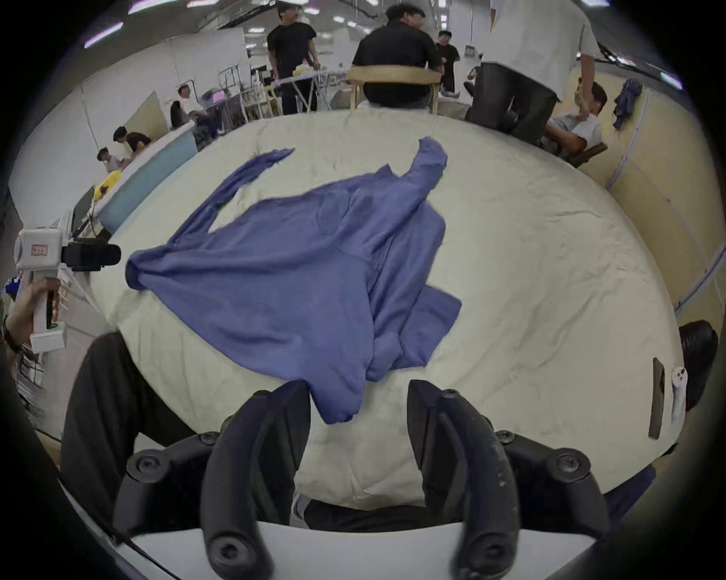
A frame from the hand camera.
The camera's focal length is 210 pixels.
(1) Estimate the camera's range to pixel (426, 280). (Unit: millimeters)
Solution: ~240 millimeters
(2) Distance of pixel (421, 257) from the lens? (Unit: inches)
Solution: ~10.1 inches
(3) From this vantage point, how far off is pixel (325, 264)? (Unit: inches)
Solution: ~9.9 inches
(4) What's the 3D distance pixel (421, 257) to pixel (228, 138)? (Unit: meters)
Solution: ~1.121 meters
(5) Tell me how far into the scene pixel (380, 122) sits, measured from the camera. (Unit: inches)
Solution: ~24.0 inches
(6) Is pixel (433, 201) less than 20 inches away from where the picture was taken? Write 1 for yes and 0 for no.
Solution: 1
